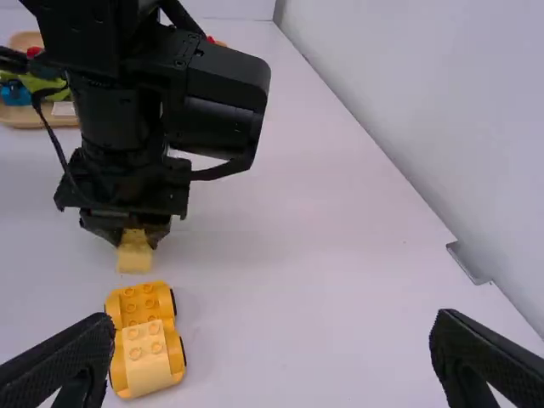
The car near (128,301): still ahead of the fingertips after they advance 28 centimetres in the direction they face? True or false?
false

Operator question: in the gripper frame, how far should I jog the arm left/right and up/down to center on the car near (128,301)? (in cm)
The gripper should go 13.3 centimetres left and 13.6 centimetres down.

